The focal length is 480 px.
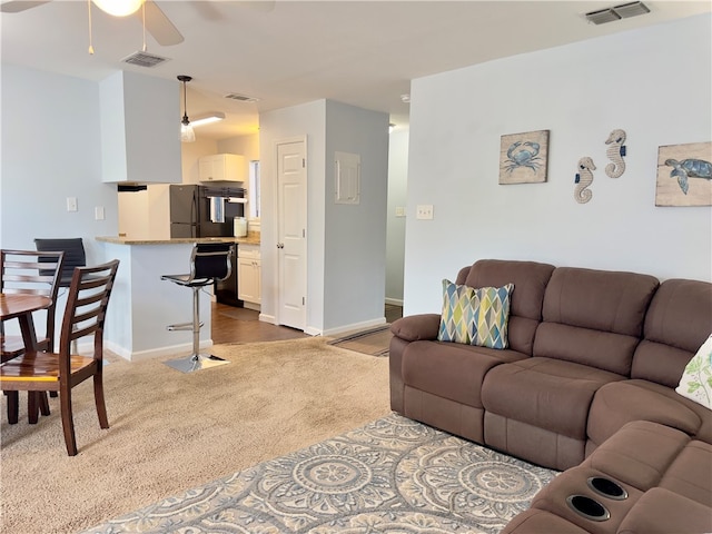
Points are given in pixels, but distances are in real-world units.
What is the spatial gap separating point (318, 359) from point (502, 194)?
6.72ft

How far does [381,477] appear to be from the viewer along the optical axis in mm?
2303

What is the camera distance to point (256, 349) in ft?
14.6

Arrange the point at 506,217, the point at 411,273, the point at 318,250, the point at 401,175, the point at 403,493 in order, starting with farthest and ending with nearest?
the point at 401,175 > the point at 318,250 > the point at 411,273 > the point at 506,217 > the point at 403,493

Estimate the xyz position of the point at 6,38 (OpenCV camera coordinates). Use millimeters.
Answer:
(-2355, -1539, 3242)

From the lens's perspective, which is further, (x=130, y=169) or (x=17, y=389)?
(x=130, y=169)

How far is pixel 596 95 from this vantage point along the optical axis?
312 centimetres

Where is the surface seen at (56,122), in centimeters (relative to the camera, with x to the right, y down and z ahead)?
(-256, -123, 412)

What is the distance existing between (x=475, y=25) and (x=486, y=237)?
4.93 feet

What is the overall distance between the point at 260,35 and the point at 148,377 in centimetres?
258

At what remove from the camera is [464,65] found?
3689 mm

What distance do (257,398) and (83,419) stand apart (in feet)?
3.41

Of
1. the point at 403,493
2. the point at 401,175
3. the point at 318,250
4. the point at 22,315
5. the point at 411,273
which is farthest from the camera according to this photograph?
the point at 401,175

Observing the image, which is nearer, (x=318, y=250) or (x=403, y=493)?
(x=403, y=493)

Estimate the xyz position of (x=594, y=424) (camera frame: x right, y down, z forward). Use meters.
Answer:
(1.06, 0.70, 2.13)

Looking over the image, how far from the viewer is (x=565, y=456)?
2.29 meters

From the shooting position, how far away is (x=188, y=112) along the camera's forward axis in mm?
5547

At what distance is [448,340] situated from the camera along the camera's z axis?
299 cm

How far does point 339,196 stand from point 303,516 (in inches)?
139

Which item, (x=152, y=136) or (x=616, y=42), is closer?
(x=616, y=42)

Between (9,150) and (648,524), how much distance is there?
15.5 feet

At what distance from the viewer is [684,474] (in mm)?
1546

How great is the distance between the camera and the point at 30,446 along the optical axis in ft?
8.38
